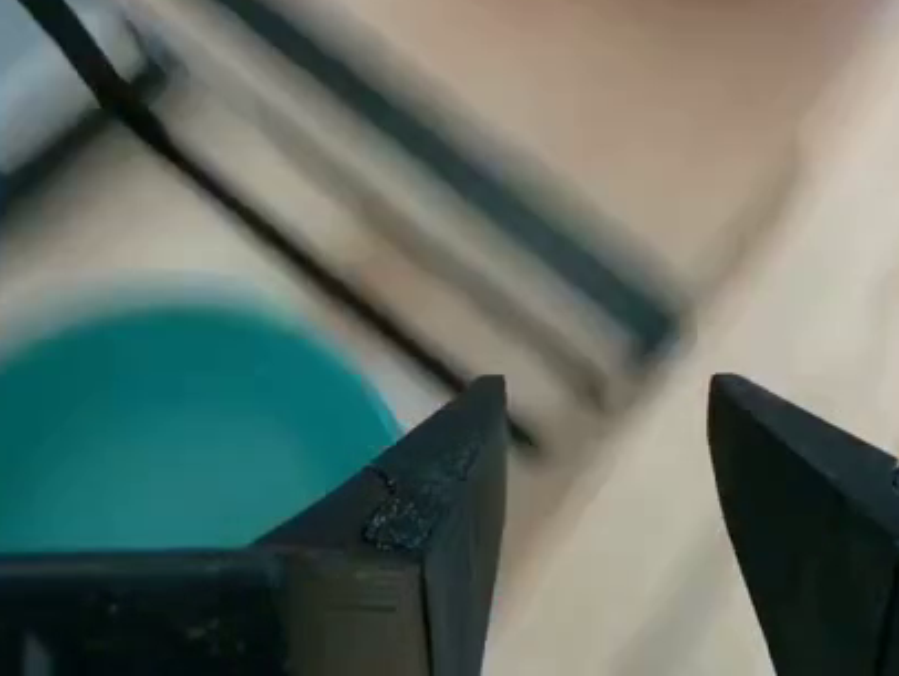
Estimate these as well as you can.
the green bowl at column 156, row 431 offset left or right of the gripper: 15 cm left
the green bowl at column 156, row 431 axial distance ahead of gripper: 13 cm
